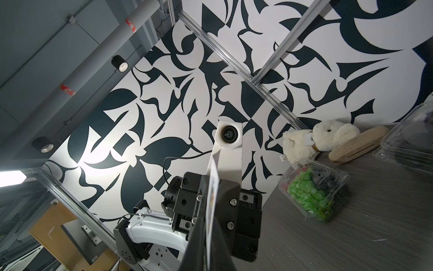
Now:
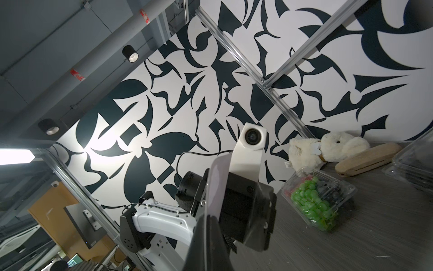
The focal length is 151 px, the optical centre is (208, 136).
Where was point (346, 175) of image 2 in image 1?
[339, 163]
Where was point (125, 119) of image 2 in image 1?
[117, 129]
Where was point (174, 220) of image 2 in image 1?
[167, 228]
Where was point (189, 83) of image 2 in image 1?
[178, 87]
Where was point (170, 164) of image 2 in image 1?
[166, 170]
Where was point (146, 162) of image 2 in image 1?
[141, 170]
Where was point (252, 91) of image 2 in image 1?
[242, 88]
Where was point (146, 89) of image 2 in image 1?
[135, 97]
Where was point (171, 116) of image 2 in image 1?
[163, 121]
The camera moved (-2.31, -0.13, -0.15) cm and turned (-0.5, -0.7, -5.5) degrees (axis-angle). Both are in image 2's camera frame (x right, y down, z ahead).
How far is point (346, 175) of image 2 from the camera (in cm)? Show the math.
Match in image 1: (339, 163)
Lens distortion: small
With the camera's turn undone = (339, 163) rotated by (0.5, 0.7, 5.5) degrees = (339, 175)
Parallax in x = 339 - 346 = -7 px, too small to triangulate
Depth ≈ 50.3 cm
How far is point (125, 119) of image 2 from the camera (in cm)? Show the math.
Match in image 1: (117, 129)
Lens distortion: small
With the camera's turn undone = (117, 129) rotated by (0.5, 0.7, 5.5) degrees = (121, 119)
Parallax in x = 121 - 125 = -4 px, too small to triangulate
Depth ≈ 75.3 cm
